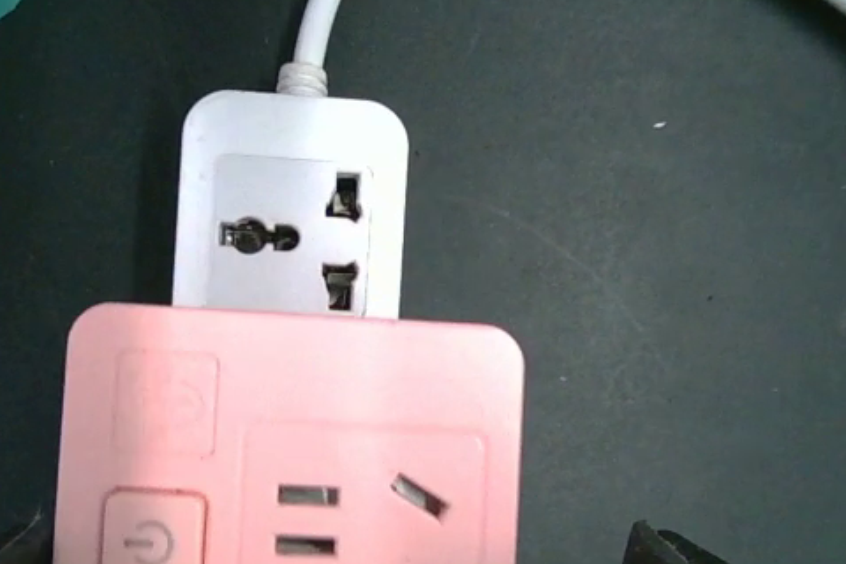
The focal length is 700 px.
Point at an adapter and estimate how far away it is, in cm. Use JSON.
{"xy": [288, 529], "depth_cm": 8.8}
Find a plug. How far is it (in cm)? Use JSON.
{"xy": [291, 180], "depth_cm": 14.7}
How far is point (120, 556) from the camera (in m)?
0.09
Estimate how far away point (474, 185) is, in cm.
18.0
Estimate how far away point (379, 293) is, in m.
0.15
